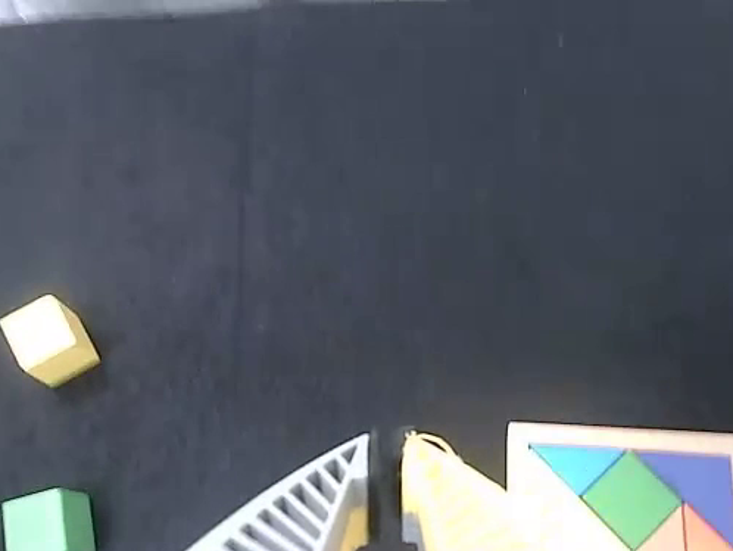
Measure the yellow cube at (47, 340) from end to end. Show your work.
Actual size ≈ 4.6 cm
Opposite edges: (28, 304), (69, 379)
Size in the image = √((69 - 28)² + (379 - 304)²) = 85 px
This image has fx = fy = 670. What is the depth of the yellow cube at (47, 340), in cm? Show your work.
Distance = focal length × actual size / size in the image = 670 × 4.6 / 85 = 36.3 cm
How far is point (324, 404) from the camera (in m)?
0.37
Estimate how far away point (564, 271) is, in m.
0.39
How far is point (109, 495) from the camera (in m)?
0.35
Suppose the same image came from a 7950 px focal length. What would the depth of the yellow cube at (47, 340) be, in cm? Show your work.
Distance = focal length × actual size / size in the image = 7950 × 4.6 / 85 = 430.2 cm
